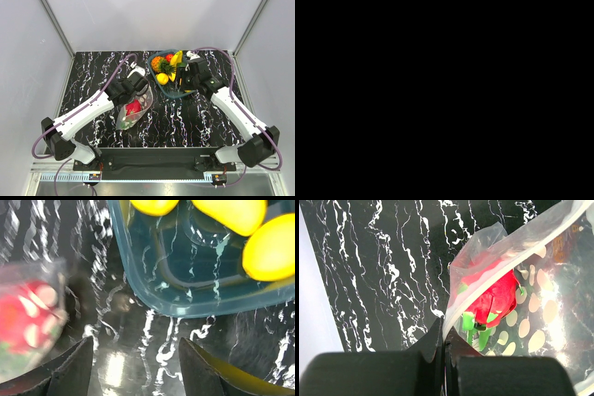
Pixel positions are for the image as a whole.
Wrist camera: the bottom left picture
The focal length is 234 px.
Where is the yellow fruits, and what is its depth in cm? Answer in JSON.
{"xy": [278, 247], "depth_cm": 25.4}
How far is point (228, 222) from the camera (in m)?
0.282
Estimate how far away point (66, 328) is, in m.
0.411
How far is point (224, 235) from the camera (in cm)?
32.7
